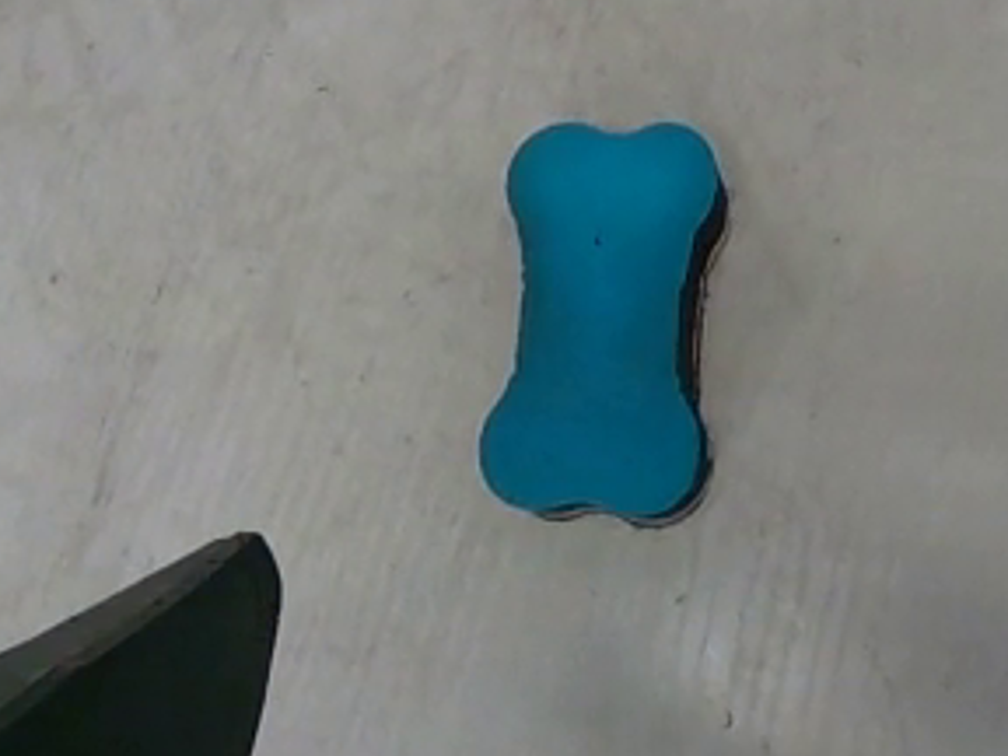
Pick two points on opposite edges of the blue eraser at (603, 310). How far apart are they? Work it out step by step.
Actual size ≈ 6.8 cm
Edges: (591, 509), (615, 136)
Size in the image = √((615 − 591)² + (509 − 136)²) = 374 px
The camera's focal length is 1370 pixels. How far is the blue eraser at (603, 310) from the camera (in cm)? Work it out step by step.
Depth = focal length × actual size ÷ size in the image = 1370 × 6.8 ÷ 374 = 24.9 cm
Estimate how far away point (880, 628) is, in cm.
24.3
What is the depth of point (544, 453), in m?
0.239
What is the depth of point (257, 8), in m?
0.292
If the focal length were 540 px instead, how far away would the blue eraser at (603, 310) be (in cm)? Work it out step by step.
Depth = focal length × actual size ÷ size in the image = 540 × 6.8 ÷ 374 = 9.8 cm
